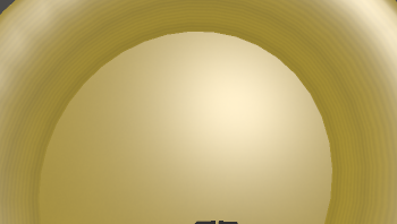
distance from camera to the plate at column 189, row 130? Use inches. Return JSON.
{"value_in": 7.1}
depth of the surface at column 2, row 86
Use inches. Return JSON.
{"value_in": 7.7}
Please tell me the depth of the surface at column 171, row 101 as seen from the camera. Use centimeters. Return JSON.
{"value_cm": 18.5}
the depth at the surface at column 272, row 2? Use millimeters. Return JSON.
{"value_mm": 177}
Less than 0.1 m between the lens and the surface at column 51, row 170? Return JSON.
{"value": false}
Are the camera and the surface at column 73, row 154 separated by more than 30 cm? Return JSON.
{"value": false}
